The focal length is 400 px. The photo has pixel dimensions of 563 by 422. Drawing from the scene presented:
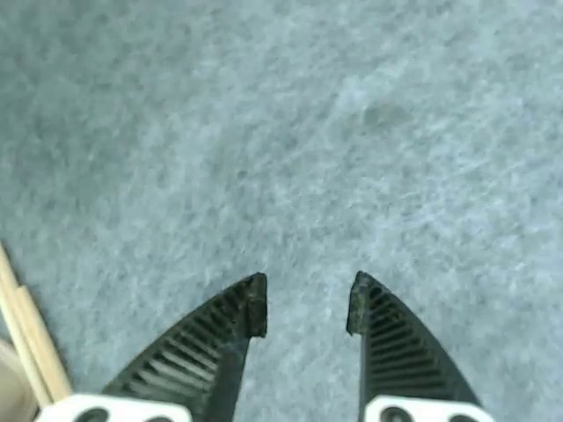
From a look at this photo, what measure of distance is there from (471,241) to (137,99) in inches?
5.77

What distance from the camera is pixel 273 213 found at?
162 mm

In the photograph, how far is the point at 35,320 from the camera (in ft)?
0.63

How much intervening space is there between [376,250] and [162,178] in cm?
9.5

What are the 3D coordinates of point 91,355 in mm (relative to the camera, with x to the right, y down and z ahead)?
(-96, 69, 191)

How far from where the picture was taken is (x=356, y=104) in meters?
0.15

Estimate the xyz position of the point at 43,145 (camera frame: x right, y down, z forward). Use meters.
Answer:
(-0.115, -0.031, 0.185)

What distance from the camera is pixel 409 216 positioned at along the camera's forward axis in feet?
0.49

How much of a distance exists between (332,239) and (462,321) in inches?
2.27

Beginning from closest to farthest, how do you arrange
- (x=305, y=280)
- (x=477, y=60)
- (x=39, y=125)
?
(x=477, y=60) → (x=305, y=280) → (x=39, y=125)

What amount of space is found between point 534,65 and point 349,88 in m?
0.06

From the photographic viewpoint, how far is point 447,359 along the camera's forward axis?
0.295 ft

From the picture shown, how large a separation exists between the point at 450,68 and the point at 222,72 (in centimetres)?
8.7

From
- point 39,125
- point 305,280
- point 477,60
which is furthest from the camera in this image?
point 39,125

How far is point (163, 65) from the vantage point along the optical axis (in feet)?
0.54

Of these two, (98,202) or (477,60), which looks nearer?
(477,60)

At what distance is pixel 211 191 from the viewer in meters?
0.17

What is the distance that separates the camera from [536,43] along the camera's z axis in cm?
13.5

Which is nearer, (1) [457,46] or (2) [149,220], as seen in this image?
(1) [457,46]

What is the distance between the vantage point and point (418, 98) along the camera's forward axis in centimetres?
14.6

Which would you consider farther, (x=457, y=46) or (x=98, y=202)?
(x=98, y=202)

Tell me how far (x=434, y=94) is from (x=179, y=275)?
12.7 centimetres

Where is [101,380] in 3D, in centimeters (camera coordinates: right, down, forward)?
(-9.1, 8.1, 19.1)
